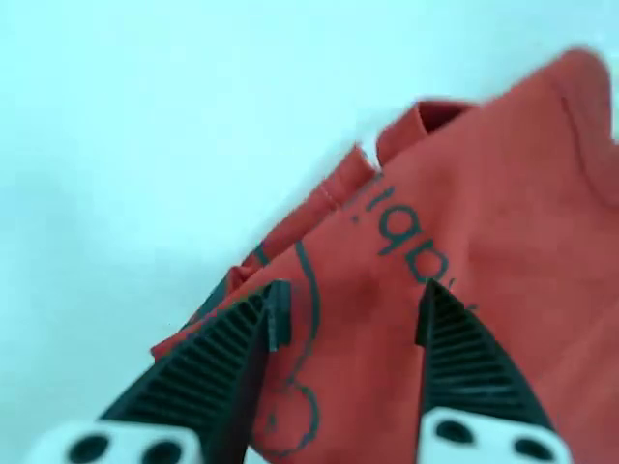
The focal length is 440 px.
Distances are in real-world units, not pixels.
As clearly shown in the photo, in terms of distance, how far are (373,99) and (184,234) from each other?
0.322 feet

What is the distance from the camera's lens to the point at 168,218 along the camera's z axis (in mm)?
191

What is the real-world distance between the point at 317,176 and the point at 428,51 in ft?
0.21

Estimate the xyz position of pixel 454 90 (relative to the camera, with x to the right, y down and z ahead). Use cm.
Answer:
(5.6, -5.5, 17.0)

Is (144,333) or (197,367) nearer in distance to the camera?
(197,367)

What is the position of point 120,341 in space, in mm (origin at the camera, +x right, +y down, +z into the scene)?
(-86, 49, 199)

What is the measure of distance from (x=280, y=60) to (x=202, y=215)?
0.07 m

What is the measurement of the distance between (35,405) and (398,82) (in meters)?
0.22

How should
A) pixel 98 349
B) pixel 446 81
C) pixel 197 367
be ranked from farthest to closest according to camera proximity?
1. pixel 98 349
2. pixel 446 81
3. pixel 197 367

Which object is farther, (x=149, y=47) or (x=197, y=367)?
(x=149, y=47)

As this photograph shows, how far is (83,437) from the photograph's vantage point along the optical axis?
0.241ft

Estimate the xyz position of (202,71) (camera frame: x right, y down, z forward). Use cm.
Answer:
(-4.5, -6.8, 18.5)

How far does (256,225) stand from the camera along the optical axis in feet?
0.61

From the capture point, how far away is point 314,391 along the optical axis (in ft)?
0.47

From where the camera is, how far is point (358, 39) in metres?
0.17

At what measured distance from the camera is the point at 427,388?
0.09m

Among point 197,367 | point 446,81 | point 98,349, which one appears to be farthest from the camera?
point 98,349

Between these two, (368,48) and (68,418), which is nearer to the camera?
(368,48)

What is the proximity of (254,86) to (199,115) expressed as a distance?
27 millimetres

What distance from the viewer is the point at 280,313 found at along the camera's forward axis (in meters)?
0.12

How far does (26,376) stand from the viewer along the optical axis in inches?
8.20

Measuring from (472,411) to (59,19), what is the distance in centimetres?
21.9

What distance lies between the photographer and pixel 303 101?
179 millimetres
